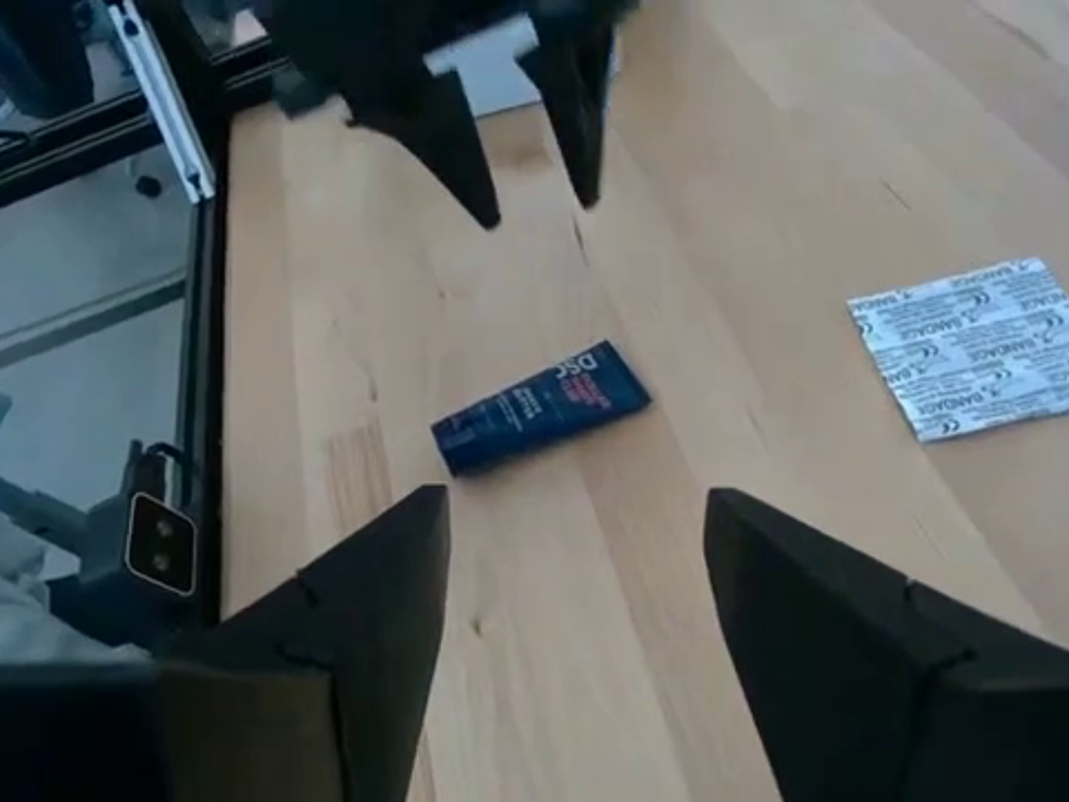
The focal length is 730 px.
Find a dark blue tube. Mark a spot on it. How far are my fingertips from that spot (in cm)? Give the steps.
Where the fingertips would meet: at (588, 521), depth ~ 10.9 cm
Dark blue tube: at (582, 393), depth ~ 35.4 cm
Forward = object depth - fingertip depth = 35.4 - 10.9 = 24.5 cm
Right of the fingertips ~ 2.1 cm
Down from the fingertips ~ -2.1 cm
Distance = sqrt(forward**2 + right**2 + down**2) = sqrt(24.5**2 + 2.1**2 + (-2.1)**2) = 24.7 cm
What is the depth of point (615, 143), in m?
0.469
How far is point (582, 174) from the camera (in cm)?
29.6
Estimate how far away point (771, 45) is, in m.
0.483
